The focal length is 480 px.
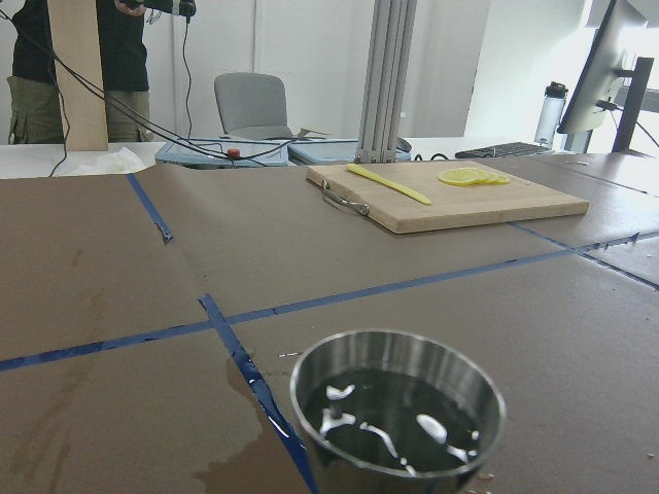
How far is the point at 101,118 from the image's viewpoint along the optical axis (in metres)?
1.147

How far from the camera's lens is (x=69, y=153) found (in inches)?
44.22

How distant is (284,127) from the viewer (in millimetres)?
2452

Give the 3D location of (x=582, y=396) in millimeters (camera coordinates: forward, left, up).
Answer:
(300, -158, -92)

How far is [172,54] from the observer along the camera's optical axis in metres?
2.356

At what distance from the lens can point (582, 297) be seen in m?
0.429

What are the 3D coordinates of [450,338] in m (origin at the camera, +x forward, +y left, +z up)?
(0.348, -0.087, -0.064)

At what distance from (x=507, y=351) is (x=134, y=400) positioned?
245mm

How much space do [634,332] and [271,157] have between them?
2.902ft

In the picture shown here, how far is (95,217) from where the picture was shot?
501 millimetres

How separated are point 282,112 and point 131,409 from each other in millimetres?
2312

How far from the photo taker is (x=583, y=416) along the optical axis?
0.927 ft

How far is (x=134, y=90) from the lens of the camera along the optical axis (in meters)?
1.488

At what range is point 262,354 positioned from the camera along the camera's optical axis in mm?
311

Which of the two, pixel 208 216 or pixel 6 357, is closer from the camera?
pixel 6 357

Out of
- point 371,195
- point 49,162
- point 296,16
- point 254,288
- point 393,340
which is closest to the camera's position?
point 393,340

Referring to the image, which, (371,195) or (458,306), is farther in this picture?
(371,195)

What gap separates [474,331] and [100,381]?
25.4 cm

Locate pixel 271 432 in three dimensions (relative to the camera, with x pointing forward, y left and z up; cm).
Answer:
(24.9, 3.1, -9.5)

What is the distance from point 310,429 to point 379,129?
2.148ft

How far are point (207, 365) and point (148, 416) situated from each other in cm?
5.0

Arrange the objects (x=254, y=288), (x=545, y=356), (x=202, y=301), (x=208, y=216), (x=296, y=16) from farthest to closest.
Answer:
(x=296, y=16) > (x=208, y=216) > (x=254, y=288) > (x=202, y=301) > (x=545, y=356)

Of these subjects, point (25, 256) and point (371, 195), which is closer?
point (25, 256)
